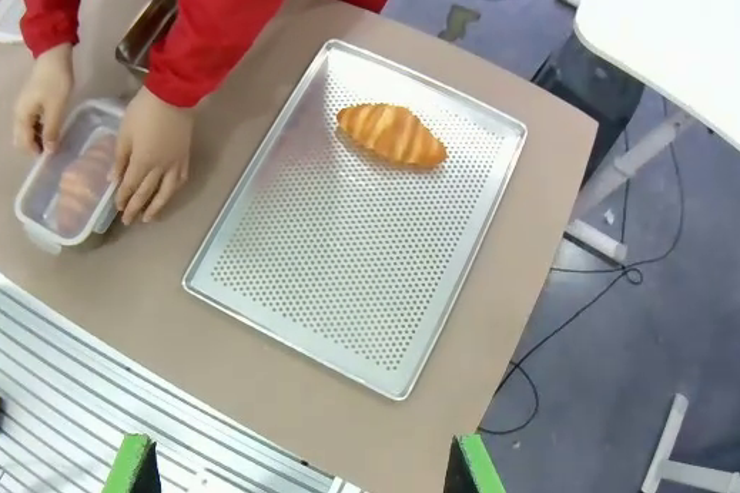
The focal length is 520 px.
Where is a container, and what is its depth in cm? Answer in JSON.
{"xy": [67, 191], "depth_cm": 63.8}
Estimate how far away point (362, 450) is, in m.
0.591
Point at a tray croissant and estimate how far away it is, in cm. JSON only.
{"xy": [389, 136], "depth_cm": 60.7}
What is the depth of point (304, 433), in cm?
59.8
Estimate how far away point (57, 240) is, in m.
0.599
